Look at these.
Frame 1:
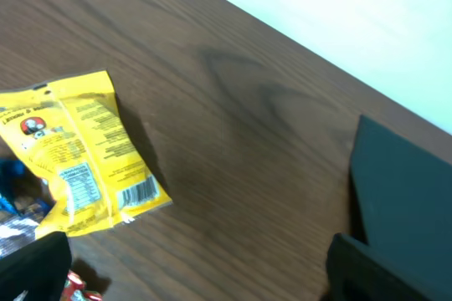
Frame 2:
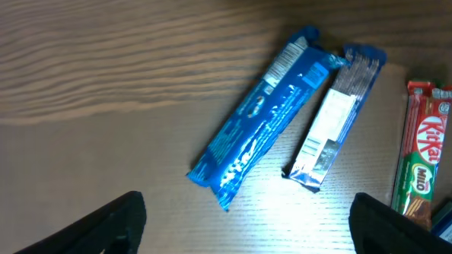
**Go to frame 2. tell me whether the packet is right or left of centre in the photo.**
right

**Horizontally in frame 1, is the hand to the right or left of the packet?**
right

